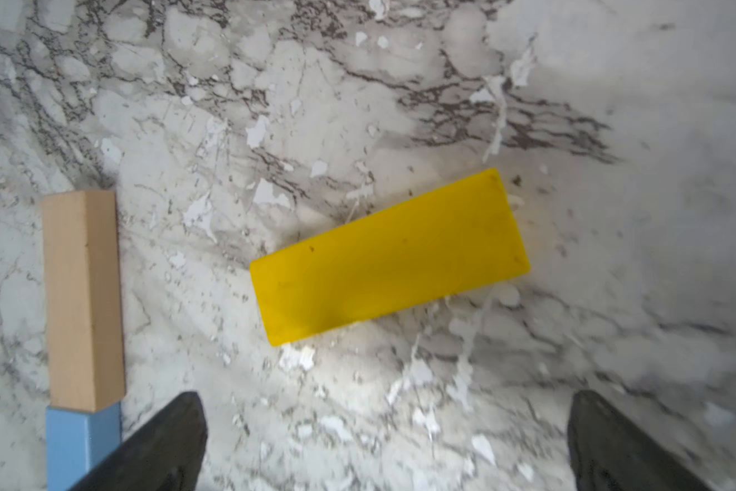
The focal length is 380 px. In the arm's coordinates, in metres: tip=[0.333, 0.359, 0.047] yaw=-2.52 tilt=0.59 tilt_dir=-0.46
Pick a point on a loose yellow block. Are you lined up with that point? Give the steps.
Loose yellow block: pixel (388, 257)
Where the gripper would land: (411, 364)
Error right in the image ~ -0.004 m
Error up in the image ~ 0.036 m
Image right, in the arm's axes = (cos(yaw), sin(yaw)) = (cos(-2.52), sin(-2.52)) = (-0.813, -0.582)
Image up, in the arm's axes = (-sin(yaw), cos(yaw)) = (0.582, -0.813)
Move = error right * image right + error up * image up = -0.004 * (-0.813, -0.582) + 0.036 * (0.582, -0.813) = (0.024, -0.027) m
Goal = tip + move = (0.333, 0.359) + (0.024, -0.027) = (0.357, 0.332) m
Length of the move = sqrt(0.024**2 + (-0.027)**2) = 0.036 m
Lined up (within 0.02 m)? 0.036 >= 0.02, so no
